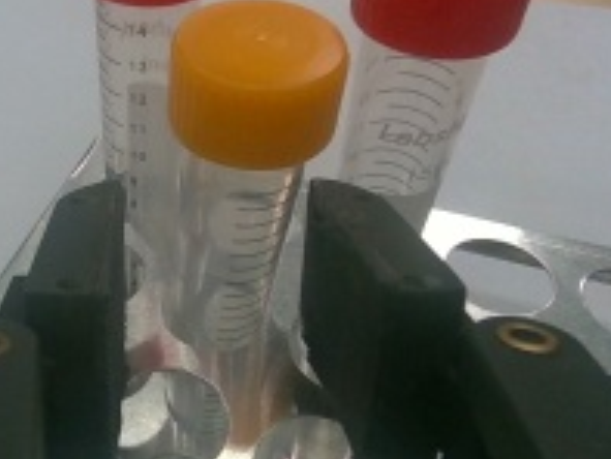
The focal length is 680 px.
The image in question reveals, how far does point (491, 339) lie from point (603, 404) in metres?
0.01

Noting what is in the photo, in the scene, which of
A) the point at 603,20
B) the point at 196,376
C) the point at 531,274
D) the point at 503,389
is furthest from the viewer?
the point at 603,20

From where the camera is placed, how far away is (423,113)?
0.10 metres

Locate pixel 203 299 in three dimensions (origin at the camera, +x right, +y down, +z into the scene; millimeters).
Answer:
(-14, 10, 93)

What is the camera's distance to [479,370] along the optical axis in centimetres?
7.4

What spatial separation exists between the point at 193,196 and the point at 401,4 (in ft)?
0.11

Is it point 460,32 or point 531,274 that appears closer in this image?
point 460,32

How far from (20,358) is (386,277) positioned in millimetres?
41

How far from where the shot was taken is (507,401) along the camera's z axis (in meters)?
0.07

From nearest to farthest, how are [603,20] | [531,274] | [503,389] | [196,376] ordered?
[503,389]
[196,376]
[531,274]
[603,20]

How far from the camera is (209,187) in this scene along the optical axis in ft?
0.26

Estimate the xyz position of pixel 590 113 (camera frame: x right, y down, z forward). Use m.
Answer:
(0.111, -0.046, 0.299)

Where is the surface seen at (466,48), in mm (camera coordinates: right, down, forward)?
(18, -22, 86)

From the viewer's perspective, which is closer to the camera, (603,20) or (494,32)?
(494,32)

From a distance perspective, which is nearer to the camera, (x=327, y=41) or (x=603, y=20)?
(x=327, y=41)

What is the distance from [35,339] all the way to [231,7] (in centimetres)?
4.5

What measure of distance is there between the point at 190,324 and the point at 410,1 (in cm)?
4.9

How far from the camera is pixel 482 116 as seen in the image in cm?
29.1

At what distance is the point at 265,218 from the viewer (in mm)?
81

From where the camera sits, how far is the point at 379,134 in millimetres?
101

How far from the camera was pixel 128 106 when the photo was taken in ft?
0.35

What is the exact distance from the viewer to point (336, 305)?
0.09 meters
